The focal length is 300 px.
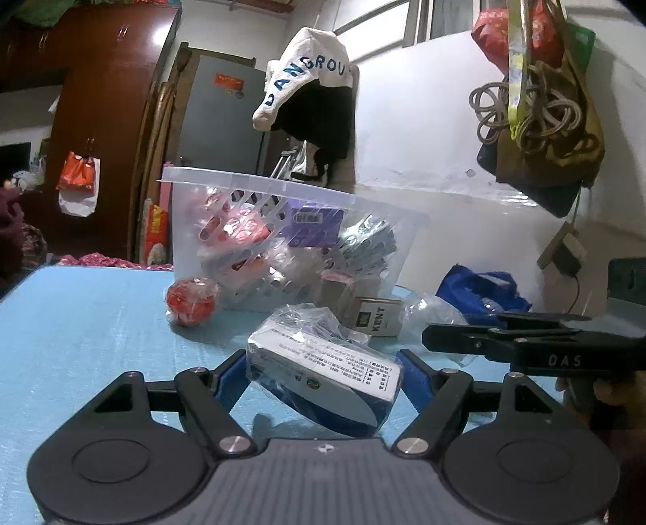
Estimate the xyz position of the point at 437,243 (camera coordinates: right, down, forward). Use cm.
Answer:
(37.4, -14.3, 94.1)

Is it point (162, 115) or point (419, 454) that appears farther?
point (162, 115)

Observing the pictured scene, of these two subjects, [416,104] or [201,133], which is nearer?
[416,104]

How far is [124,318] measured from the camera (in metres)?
0.220

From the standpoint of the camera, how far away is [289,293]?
0.307m

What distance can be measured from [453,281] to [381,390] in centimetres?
72.9

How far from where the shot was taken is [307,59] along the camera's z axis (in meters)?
1.063

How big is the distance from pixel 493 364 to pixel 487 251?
59.4 cm

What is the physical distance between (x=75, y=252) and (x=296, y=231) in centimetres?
240.5

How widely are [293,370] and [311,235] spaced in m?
0.182

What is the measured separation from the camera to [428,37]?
920 millimetres

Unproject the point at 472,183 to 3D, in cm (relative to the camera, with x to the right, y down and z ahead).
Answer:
(45.7, -31.9, 81.1)

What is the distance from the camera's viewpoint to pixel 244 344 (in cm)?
23.5

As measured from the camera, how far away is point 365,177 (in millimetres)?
1283

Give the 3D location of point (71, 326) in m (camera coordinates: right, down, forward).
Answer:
(-0.206, 0.032, 0.181)

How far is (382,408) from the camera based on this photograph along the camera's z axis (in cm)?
11.2

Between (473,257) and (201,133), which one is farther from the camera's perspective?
(201,133)

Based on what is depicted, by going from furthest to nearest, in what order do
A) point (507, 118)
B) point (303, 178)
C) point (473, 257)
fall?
point (303, 178) > point (473, 257) > point (507, 118)

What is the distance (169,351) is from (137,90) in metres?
2.446

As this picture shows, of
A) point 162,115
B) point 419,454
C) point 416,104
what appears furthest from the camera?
point 162,115

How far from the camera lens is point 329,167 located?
149.5cm

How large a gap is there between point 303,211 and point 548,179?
50.7cm

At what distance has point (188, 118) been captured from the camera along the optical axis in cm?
215.3
